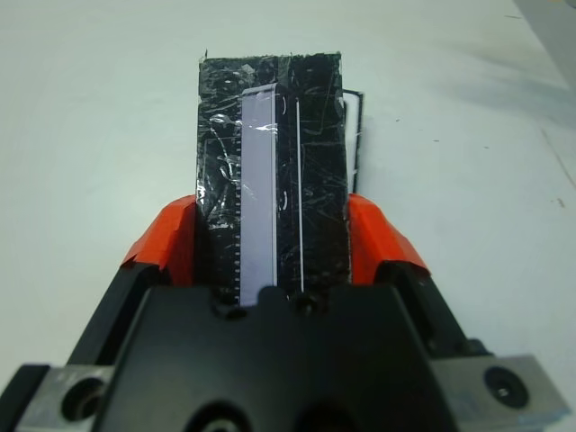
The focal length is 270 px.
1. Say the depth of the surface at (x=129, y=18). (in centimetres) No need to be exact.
27 cm
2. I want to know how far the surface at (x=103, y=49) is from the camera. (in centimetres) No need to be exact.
23 cm
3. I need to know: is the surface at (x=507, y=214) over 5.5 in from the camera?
Yes
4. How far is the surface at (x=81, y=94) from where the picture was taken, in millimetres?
199 mm
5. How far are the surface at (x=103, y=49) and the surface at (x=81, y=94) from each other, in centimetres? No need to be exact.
7 cm
